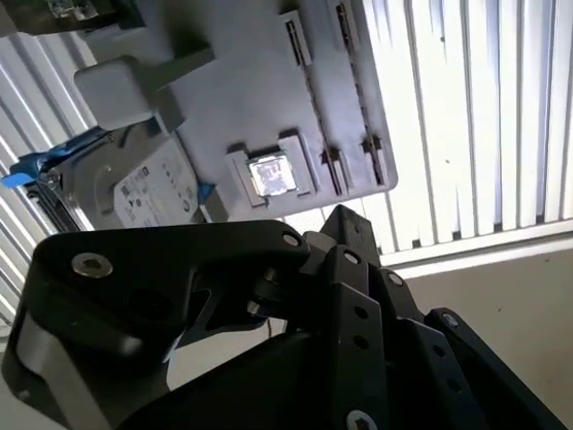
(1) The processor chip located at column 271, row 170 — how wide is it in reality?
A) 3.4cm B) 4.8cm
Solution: A) 3.4cm
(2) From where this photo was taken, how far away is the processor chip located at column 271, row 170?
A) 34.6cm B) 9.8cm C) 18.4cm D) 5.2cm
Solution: A) 34.6cm
